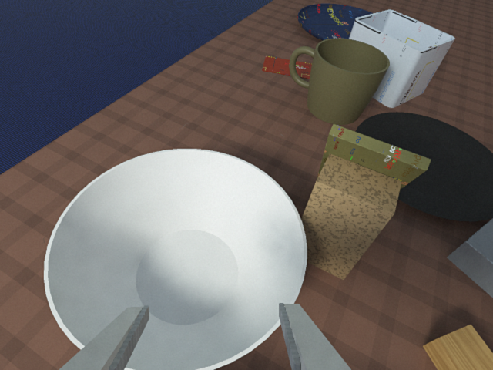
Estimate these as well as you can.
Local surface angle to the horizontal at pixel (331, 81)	87 deg
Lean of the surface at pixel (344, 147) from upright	29 deg
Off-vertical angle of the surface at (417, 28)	0 deg
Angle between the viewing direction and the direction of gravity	41 deg
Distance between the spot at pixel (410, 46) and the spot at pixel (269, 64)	22.0cm
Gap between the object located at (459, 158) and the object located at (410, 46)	3.3cm
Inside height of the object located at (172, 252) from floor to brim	6.4cm
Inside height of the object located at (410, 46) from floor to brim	8.7cm
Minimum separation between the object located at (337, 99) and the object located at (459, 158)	1.2cm
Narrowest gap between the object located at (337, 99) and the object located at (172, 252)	19.3cm
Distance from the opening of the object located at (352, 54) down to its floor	7.5cm
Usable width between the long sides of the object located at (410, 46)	9.1cm
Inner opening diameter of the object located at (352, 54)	9.2cm
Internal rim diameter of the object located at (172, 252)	17.6cm
